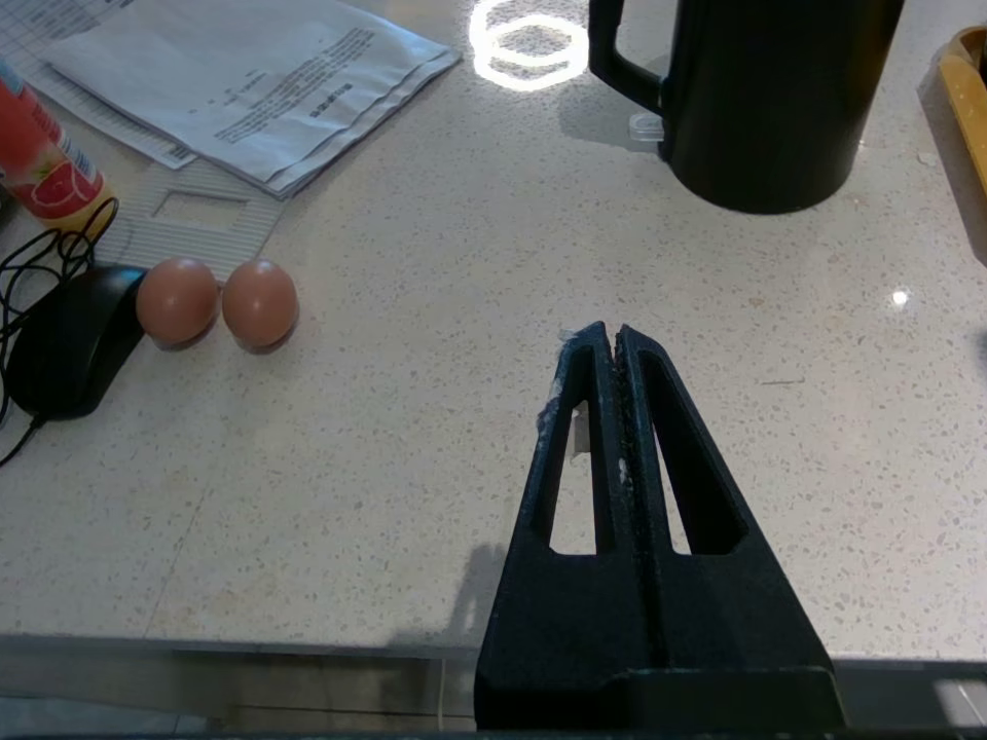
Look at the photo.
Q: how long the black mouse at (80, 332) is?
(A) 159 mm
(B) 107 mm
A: B
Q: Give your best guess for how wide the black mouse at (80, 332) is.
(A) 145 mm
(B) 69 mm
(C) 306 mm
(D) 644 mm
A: B
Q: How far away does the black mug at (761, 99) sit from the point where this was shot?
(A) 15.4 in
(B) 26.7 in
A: A
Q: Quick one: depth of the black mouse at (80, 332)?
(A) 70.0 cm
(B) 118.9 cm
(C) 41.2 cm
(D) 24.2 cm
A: C
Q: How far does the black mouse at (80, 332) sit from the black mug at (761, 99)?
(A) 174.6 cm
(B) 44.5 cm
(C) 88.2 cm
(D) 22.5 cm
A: B
